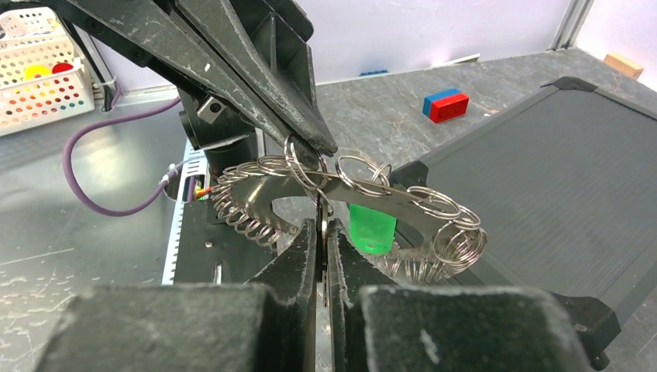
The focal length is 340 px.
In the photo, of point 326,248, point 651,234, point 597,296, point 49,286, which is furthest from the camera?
point 49,286

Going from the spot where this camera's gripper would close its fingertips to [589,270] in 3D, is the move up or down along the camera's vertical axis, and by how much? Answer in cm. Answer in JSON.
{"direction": "down", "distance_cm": 4.8}

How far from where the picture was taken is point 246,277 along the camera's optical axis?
0.375 metres

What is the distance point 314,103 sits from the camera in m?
0.151

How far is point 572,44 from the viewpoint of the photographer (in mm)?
779

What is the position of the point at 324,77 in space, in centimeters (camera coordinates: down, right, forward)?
(-24.6, -0.6, 75.4)

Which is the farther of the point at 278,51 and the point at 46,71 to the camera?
the point at 46,71

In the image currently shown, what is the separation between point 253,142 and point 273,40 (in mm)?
365

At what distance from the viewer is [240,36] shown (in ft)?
0.396

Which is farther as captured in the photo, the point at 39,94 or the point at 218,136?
the point at 39,94

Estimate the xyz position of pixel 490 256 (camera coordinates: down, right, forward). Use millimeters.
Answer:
(56, 130, 266)

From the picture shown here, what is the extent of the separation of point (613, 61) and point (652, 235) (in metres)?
0.598

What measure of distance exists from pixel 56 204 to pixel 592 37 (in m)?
1.066

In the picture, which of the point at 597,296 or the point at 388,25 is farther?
the point at 388,25

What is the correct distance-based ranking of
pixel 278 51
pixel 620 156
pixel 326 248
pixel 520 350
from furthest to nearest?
pixel 620 156
pixel 278 51
pixel 326 248
pixel 520 350

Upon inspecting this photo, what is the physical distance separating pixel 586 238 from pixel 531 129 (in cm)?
14.2

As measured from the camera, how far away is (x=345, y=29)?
0.690 metres

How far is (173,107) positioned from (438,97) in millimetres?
488

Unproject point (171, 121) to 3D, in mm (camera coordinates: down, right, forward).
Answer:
(-120, -282, 605)

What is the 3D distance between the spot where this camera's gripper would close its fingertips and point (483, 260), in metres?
0.176

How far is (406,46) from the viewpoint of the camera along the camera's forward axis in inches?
29.21

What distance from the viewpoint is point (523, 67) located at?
68.6 cm

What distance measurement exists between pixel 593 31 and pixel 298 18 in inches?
33.72

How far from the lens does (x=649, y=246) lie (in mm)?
270

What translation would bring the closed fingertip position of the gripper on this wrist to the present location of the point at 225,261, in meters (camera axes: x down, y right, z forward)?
(0.070, -0.116, 0.241)

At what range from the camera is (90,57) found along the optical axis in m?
0.613

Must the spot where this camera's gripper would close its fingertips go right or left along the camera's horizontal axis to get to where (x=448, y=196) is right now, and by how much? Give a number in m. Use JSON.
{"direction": "right", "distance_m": 0.114}
